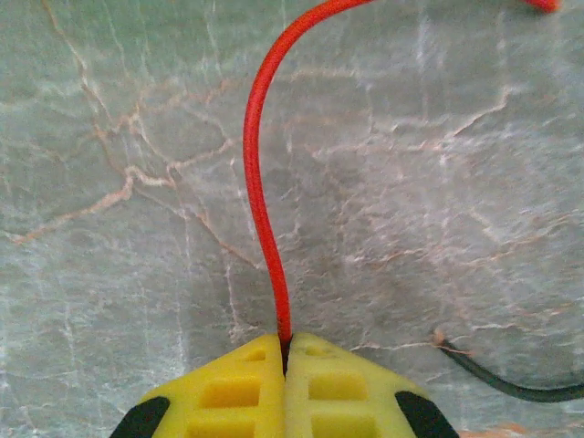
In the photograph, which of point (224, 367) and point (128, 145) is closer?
point (224, 367)

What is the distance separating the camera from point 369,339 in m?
0.10

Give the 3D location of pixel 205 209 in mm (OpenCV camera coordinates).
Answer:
(-23, -3, 102)

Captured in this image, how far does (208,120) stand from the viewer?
0.10 m

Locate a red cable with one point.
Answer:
(255, 182)

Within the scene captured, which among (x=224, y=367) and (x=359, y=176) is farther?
(x=359, y=176)

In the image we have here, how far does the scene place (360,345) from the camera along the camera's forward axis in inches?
4.04

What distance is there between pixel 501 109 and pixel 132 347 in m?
0.12

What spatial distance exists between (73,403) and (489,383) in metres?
0.12

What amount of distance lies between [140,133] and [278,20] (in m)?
0.05

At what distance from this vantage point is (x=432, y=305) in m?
0.10

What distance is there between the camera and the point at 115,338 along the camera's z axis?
106mm

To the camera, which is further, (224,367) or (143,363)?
(143,363)

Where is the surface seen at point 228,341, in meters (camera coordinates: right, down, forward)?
(-0.017, 0.036, 0.104)

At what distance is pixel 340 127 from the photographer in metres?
0.10

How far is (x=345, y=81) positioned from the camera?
9.8 centimetres

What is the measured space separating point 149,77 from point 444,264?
0.10 metres

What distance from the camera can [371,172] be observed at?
0.326 ft
